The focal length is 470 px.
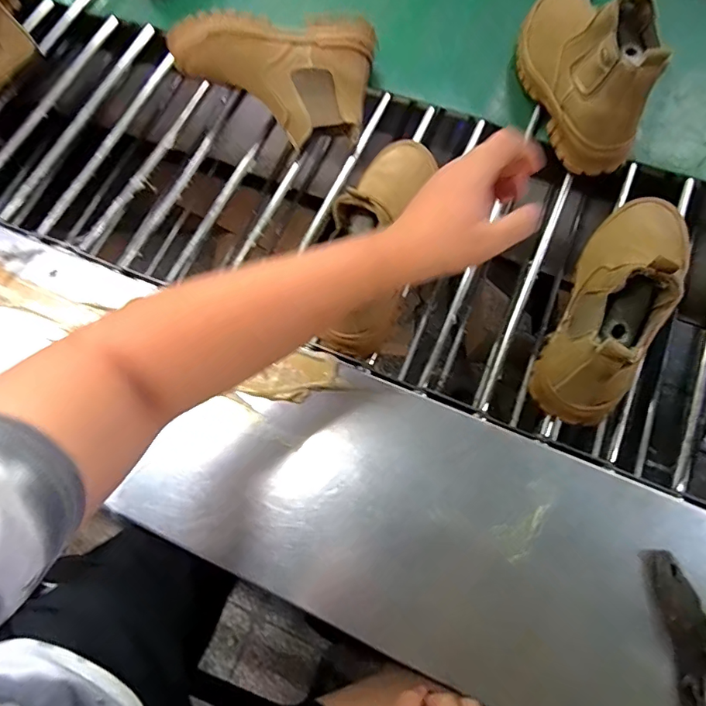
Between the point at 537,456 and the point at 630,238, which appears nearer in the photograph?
the point at 537,456

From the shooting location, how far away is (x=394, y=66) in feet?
2.36

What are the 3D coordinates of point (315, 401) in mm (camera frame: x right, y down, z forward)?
(-42, 54, 521)

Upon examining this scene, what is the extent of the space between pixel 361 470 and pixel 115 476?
0.25 m

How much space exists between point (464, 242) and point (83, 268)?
53.5 centimetres

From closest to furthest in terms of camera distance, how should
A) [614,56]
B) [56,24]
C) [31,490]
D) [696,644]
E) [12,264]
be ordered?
[31,490], [696,644], [614,56], [12,264], [56,24]

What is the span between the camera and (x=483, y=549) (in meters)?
0.46

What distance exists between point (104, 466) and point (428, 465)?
30.4 centimetres

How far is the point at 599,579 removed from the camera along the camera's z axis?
459mm

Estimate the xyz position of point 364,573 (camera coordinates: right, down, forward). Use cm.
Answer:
(1.1, 21.5, 46.5)

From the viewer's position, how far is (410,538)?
0.47m

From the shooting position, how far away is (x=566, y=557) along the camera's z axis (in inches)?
18.22

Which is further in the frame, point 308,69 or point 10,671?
point 308,69

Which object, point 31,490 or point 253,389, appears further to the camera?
point 253,389

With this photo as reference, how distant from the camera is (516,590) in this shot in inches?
17.99

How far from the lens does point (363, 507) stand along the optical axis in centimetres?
48.3

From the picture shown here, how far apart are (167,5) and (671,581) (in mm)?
1103

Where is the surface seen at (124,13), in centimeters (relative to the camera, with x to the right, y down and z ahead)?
(-40.8, -60.5, 83.0)

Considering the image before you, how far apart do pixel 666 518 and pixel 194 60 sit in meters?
0.80

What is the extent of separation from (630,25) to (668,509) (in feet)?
1.73

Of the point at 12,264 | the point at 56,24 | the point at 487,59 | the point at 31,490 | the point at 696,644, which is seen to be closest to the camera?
the point at 31,490

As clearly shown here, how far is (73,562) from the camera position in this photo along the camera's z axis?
1.835ft

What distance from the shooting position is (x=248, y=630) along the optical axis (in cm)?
113.8
